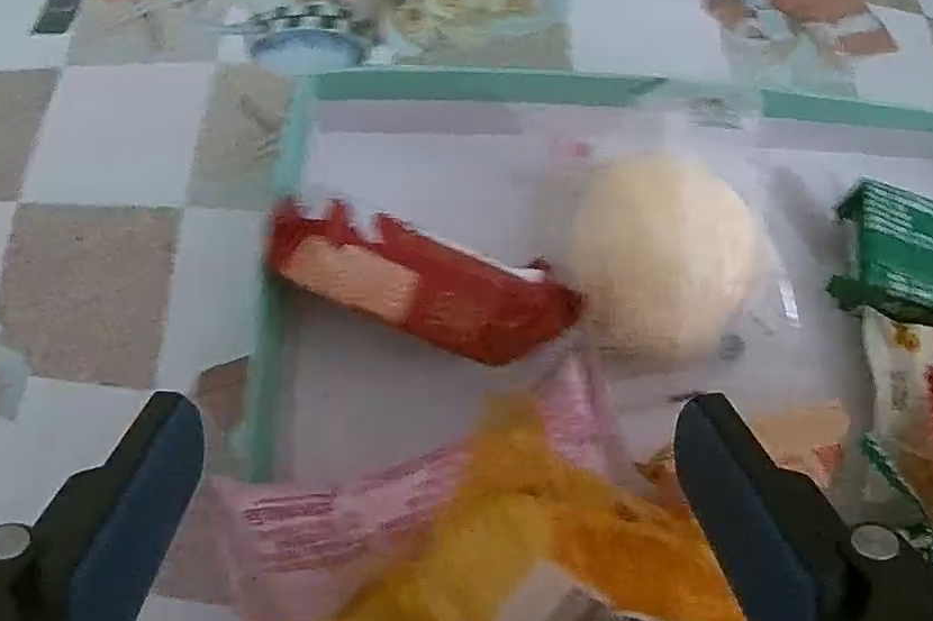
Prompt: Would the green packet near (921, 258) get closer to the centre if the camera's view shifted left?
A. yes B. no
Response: B

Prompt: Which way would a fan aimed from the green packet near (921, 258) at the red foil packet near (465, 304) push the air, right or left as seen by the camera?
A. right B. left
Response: B

